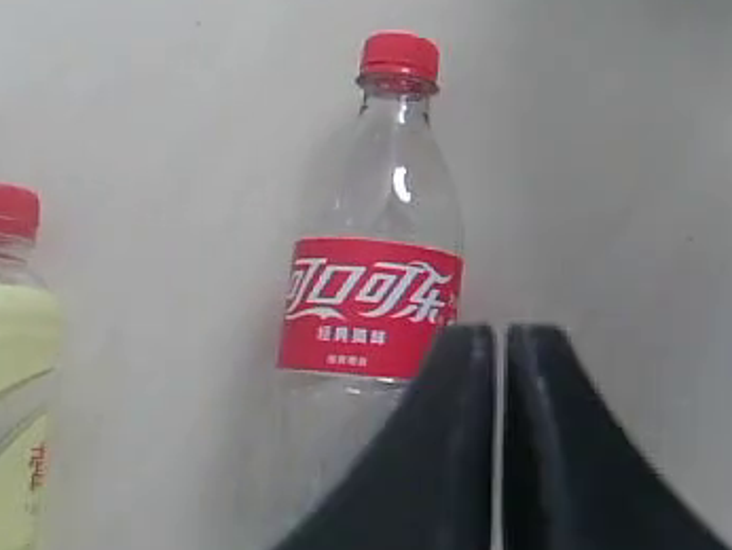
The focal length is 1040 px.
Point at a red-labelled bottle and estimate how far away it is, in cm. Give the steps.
Pixel: (373, 288)
Opposite edges: (290, 270), (457, 296)
Apparent size = √((457 - 290)² + (296 - 270)²) = 169 px
Actual size ≈ 5.9 cm
Depth = focal length · actual size / apparent size = 1040 · 5.9 / 169 = 36.3 cm
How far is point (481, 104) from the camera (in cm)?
43.9
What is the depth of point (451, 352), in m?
0.108
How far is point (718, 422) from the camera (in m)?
0.418
